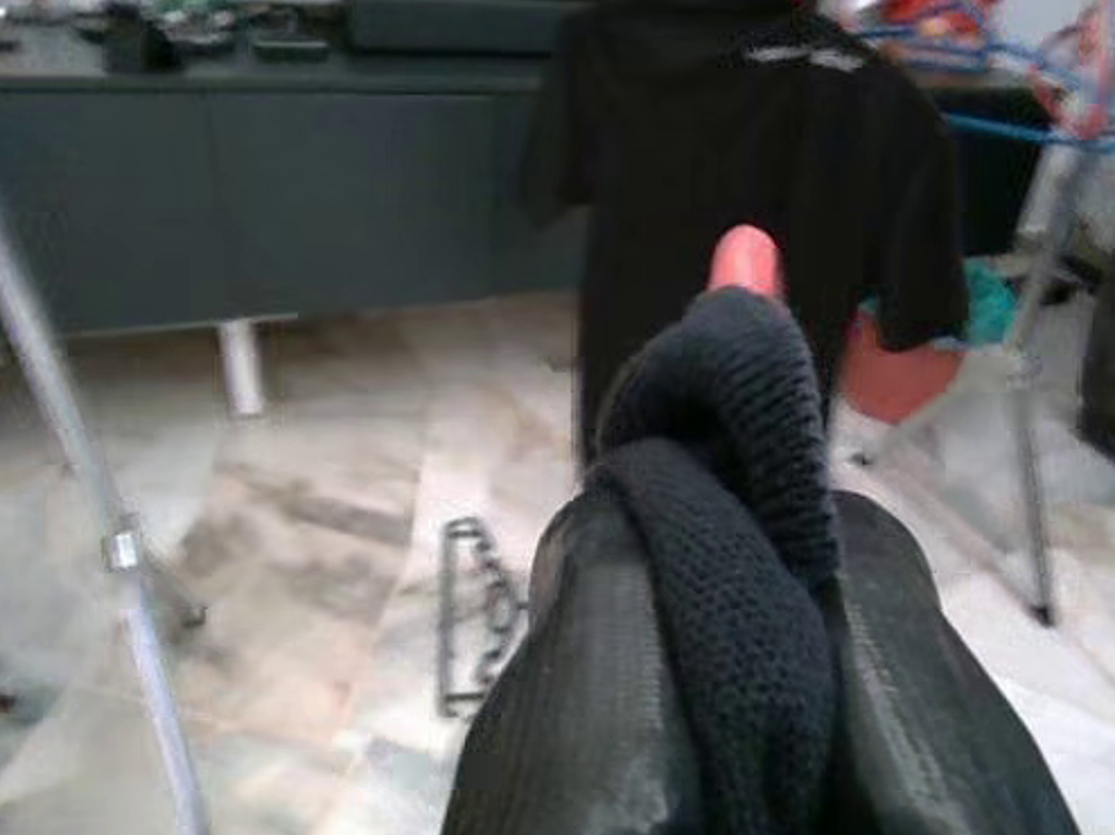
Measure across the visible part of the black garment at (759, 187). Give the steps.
Physical size: about 35.7 cm
Endpoints: (591, 225), (948, 146)
Apparent size = sqrt((948 - 591)^2 + (225 - 146)^2) = 366 px
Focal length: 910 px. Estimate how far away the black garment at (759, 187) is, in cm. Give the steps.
Distance = focal length * physical size / apparent size = 910 * 35.7 / 366 = 88.8 cm
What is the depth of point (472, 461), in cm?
144.0
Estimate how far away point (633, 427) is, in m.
0.089
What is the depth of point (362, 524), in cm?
128.7
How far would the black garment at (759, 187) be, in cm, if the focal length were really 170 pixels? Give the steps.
Distance = focal length * physical size / apparent size = 170 * 35.7 / 366 = 16.6 cm
